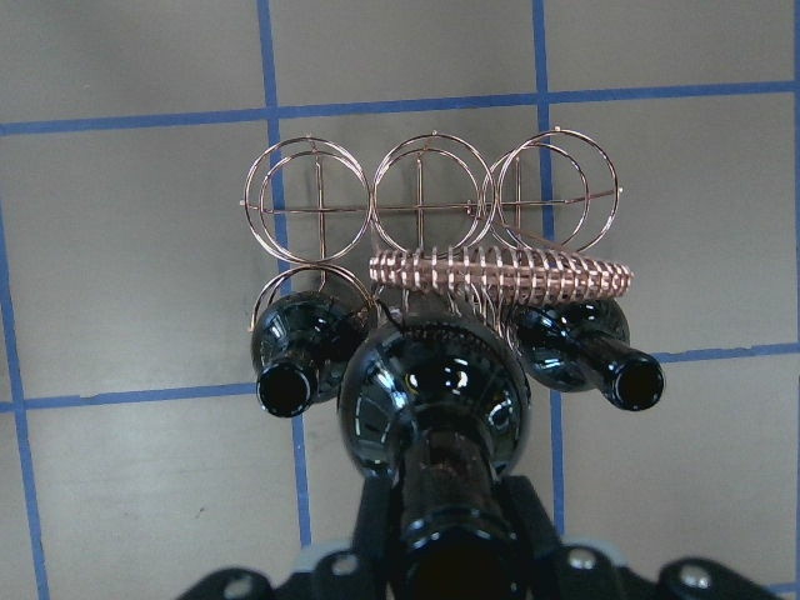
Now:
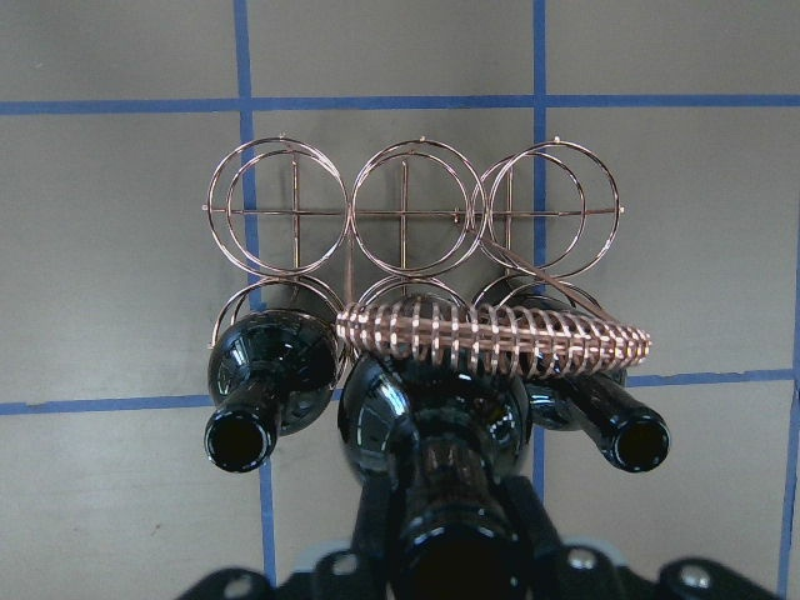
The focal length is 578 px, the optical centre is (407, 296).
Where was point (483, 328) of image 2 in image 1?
[489, 266]
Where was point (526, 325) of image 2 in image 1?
[526, 263]
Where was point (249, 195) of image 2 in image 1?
[278, 196]
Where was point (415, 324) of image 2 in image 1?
[434, 263]
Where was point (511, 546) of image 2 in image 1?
on the gripper
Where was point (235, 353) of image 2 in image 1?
[274, 329]
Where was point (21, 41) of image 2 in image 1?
[70, 66]
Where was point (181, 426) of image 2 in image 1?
[222, 414]
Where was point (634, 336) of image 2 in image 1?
[618, 271]
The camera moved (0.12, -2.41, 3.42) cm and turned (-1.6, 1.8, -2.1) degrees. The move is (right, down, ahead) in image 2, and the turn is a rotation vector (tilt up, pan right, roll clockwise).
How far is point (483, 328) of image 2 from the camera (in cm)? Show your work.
Match in image 1: (489, 266)
Lens distortion: small
Corrected for the turn = (489, 266) rotated by (1.6, -1.8, 2.1) degrees = (472, 253)
Disparity in y = 253 − 328 = -75 px
Pixels from centre = 253 − 296 = -43 px
Depth = (focal length × move down − pixels from centre × move ahead) / disparity = (578 × (-2.41) − (-43) × 3.42) / (-75) = (-1392.98 − (-147.06)) / (-75) = -1245.92 / (-75) = 16.6 cm
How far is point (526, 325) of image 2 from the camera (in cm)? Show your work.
Match in image 1: (526, 263)
Lens distortion: small
Corrected for the turn = (526, 263) rotated by (1.6, -1.8, 2.1) degrees = (509, 251)
Disparity in y = 251 − 325 = -74 px
Pixels from centre = 251 − 296 = -45 px
Depth = (focal length × move down − pixels from centre × move ahead) / disparity = (578 × (-2.41) − (-45) × 3.42) / (-74) = (-1392.98 − (-153.9)) / (-74) = -1239.08 / (-74) = 16.7 cm
